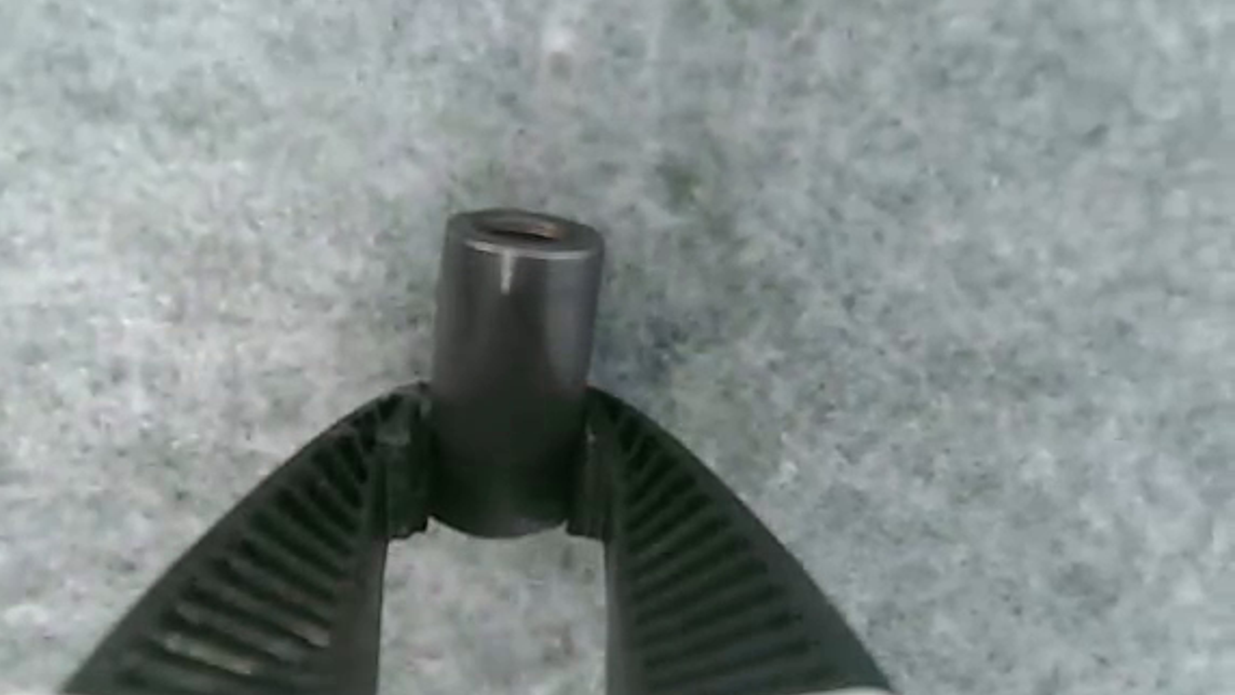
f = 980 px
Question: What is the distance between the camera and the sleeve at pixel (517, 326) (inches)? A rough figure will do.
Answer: 4 inches

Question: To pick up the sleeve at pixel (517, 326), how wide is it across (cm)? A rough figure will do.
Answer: 2 centimeters

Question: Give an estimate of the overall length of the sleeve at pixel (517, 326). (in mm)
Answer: 39 millimeters

